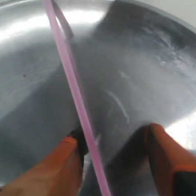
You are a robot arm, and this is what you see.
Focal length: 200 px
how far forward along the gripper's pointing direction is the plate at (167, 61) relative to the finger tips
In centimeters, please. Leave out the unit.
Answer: 2.7
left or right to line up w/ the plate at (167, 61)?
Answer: right
